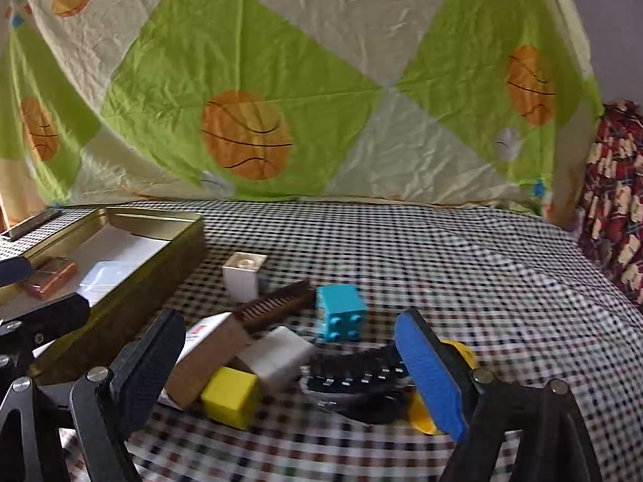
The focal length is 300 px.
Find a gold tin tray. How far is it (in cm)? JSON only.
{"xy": [169, 255], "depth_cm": 29.1}
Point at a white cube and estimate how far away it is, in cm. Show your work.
Location: (244, 275)
Endpoints: (222, 273), (258, 280)
Span in pixels = sqrt((258 - 222)^2 + (280 - 273)^2) = 37 px
Physical span: about 3.4 cm
Depth = focal length * physical span / span in pixels = 300 * 3.4 / 37 = 27.6 cm
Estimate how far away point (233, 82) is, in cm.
44.6
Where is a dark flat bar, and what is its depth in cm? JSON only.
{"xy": [34, 221], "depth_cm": 49.6}
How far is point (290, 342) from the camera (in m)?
0.207
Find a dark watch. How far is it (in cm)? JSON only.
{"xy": [354, 377], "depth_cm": 15.4}
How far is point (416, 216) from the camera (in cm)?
46.7
